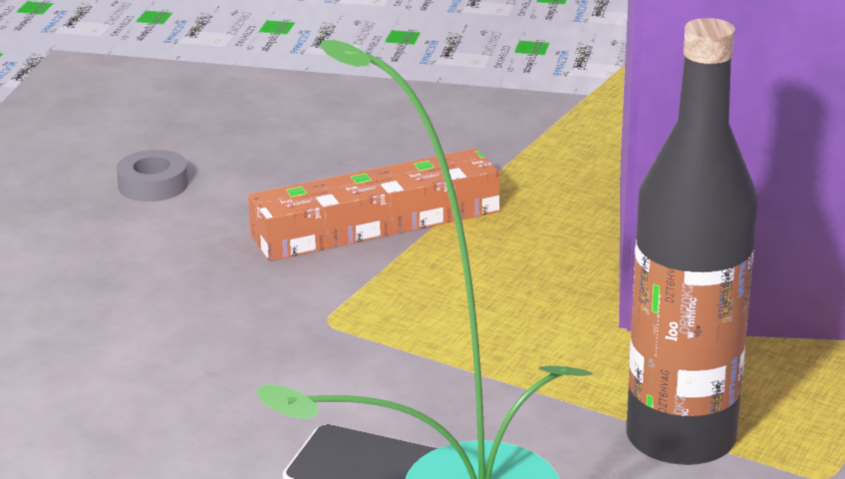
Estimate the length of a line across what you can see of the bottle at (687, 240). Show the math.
Physical size ≈ 7.5 cm
Edges: (637, 236), (754, 246)
Size in pixels = √((754 − 637)² + (246 − 236)²) = 117 px
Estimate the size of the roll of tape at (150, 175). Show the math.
Physical size ≈ 6.0 cm
Edges: (117, 175), (187, 175)
Size in pixels = 187 − 117 = 70 px
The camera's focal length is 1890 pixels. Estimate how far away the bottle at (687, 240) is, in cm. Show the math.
Distance from the camera = focal length × physical size ÷ size in pixels = 1890 × 7.5 ÷ 117 = 121.2 cm
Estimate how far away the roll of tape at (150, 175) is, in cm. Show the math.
Distance from the camera = focal length × physical size ÷ size in pixels = 1890 × 6.0 ÷ 70 = 162.0 cm
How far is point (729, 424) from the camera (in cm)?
126.9
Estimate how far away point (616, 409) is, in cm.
132.7
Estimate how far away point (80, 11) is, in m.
3.613
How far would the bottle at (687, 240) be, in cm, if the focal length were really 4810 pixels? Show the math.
Distance from the camera = focal length × physical size ÷ size in pixels = 4810 × 7.5 ÷ 117 = 308.3 cm
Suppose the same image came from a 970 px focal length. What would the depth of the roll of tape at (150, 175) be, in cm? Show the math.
Distance from the camera = focal length × physical size ÷ size in pixels = 970 × 6.0 ÷ 70 = 83.1 cm
